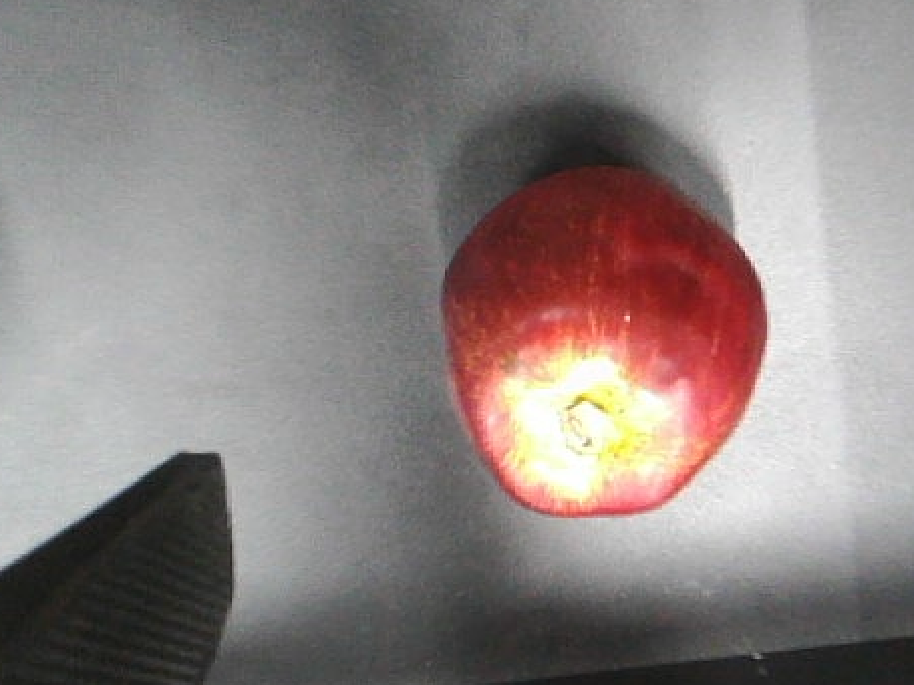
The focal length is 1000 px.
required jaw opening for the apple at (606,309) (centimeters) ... 7.1
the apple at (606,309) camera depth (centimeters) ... 19.2
